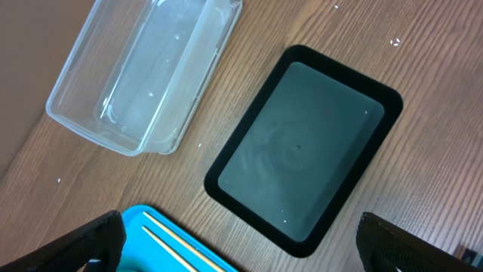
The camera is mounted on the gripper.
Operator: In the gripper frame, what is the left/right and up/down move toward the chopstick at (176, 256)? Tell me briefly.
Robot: Shift it 4.1 inches left and 10.8 inches down.
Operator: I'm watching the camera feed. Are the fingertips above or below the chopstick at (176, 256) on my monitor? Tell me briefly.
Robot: In the image, the fingertips are above the chopstick at (176, 256).
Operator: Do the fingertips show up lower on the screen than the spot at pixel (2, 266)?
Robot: No.
